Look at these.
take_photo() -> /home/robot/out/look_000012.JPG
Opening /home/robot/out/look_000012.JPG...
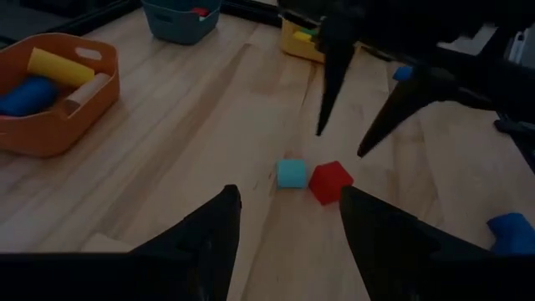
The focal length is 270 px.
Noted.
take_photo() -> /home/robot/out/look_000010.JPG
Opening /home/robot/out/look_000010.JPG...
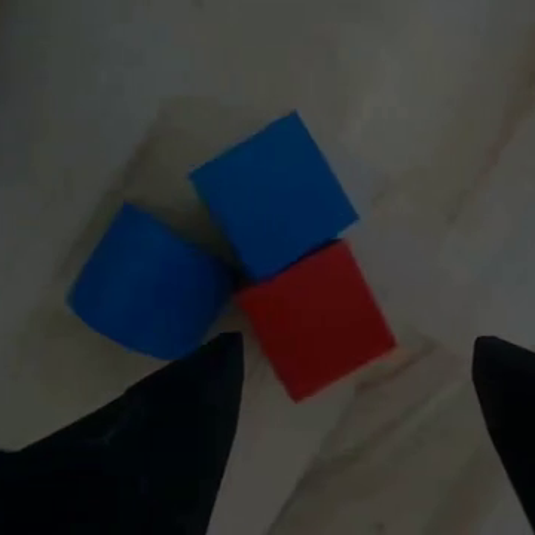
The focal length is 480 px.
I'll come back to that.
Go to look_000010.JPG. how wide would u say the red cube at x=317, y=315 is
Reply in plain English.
Something like 3.1 cm.
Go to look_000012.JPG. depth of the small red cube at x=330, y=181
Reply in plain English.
Depth: 26.0 cm.
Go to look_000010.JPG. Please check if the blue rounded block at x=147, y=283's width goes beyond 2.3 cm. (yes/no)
Yes
